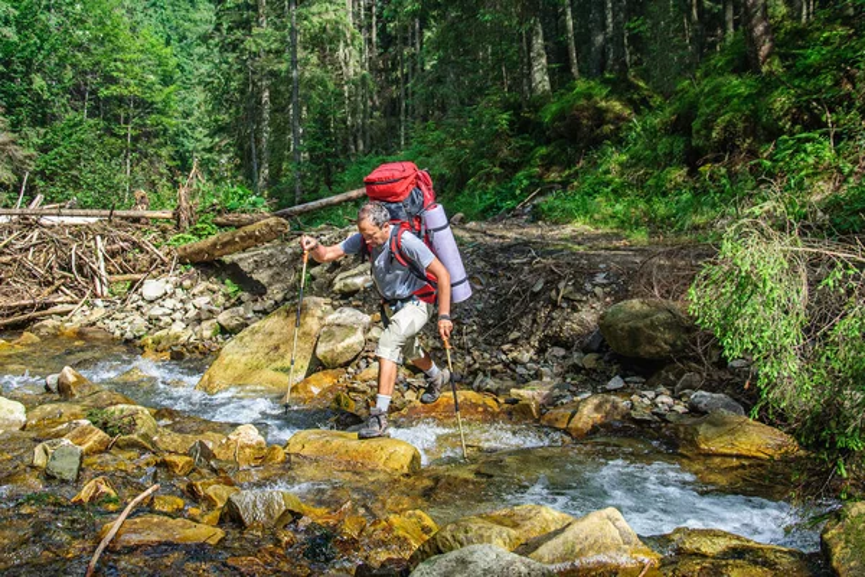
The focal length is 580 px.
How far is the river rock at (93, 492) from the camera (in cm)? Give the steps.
Opposite edges: (70, 501), (116, 492)
True span ~ 34.5 cm
Span in pixels = sqrt((116 - 70)**2 + (501 - 492)**2) = 47 px
Depth = focal length * true span / span in pixels = 580 * 34.5 / 47 = 425.7 cm
